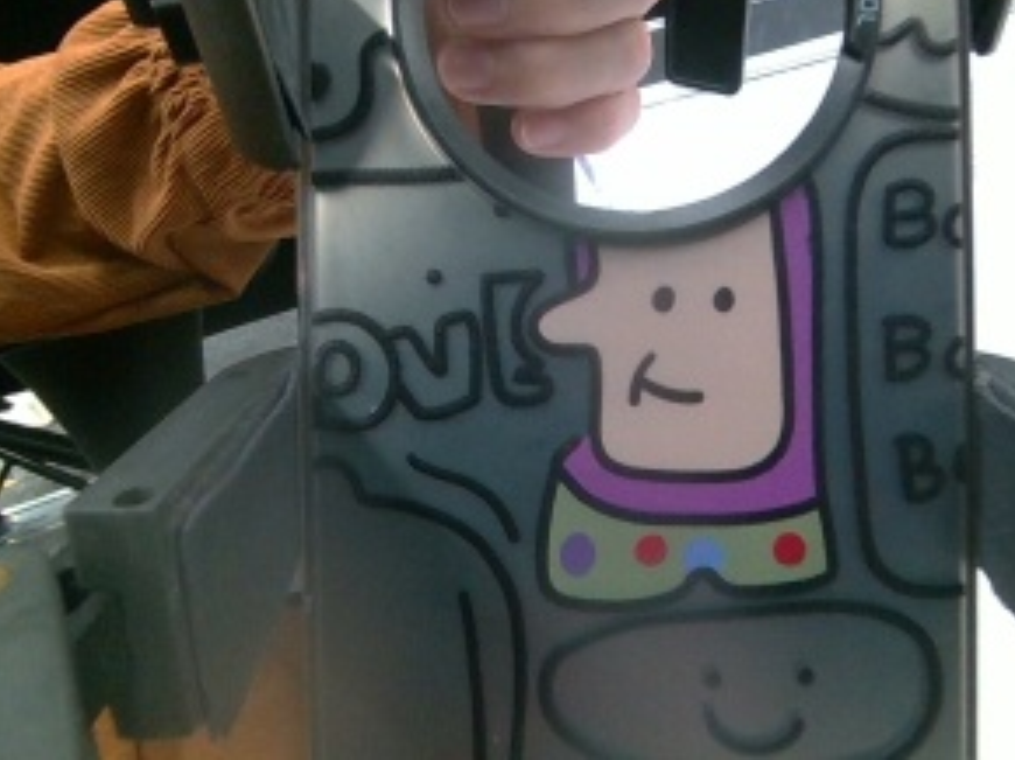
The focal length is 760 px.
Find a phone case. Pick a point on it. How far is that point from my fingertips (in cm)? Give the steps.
Where the fingertips would meet: pixel (619, 383), depth ≈ 11.2 cm
Phone case: pixel (638, 485), depth ≈ 7.6 cm
Ahead = object depth − fingertip depth = 7.6 − 11.2 = -3.6 cm
Right of the fingertips ≈ -0.1 cm
Down from the fingertips ≈ 0.8 cm
Distance = √(ahead² + right² + down²) = √((-3.6)² + (-0.1)² + 0.8²) = 3.7 cm
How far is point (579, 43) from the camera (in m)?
0.167
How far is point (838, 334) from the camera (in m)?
0.075
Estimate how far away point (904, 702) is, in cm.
7.6
